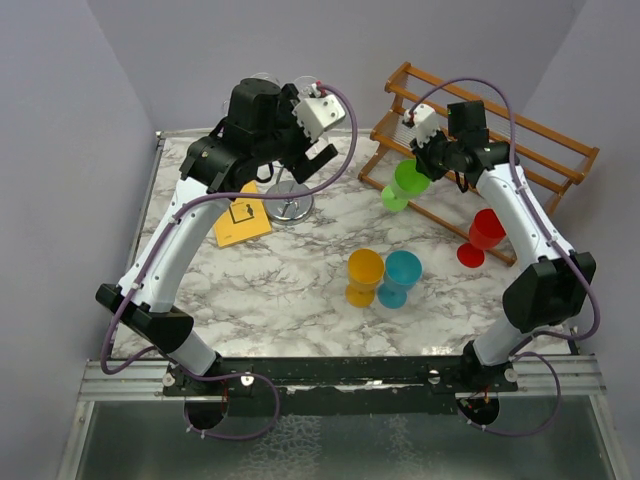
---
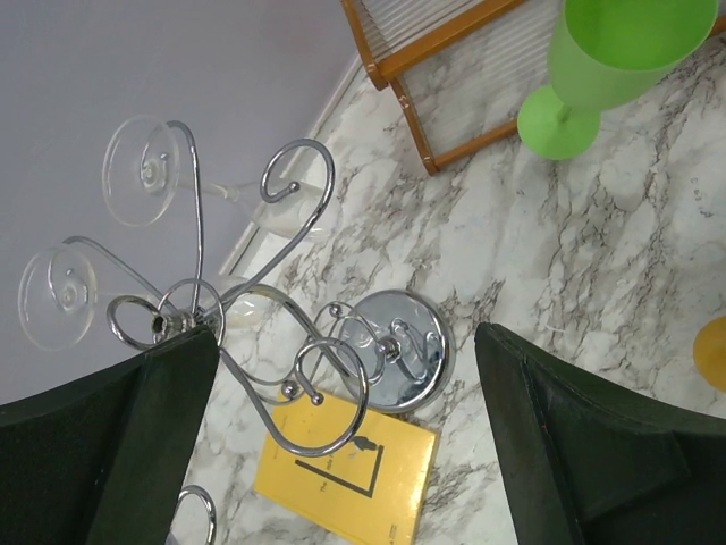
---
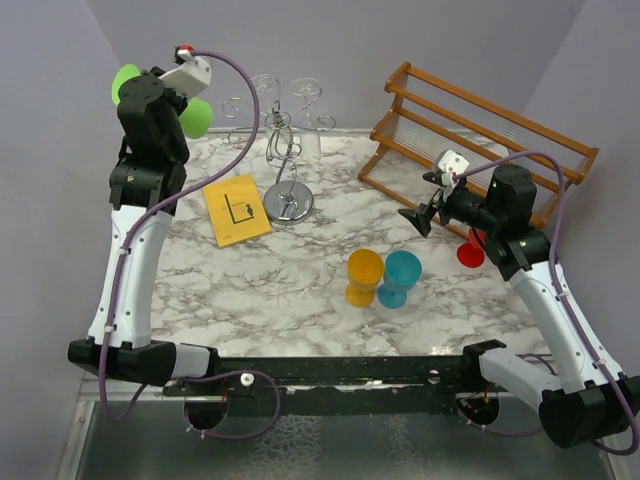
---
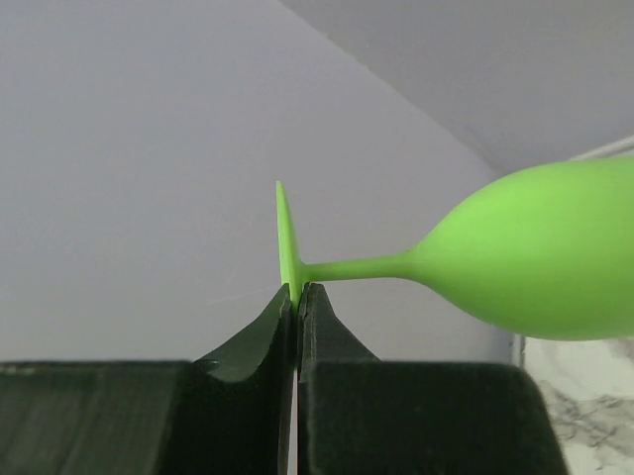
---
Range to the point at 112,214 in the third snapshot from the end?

50.4 cm

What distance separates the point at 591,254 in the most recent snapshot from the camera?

13.1 cm

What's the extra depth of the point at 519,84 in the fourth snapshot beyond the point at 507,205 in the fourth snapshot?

37.3 cm

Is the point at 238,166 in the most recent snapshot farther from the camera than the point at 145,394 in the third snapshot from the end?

yes

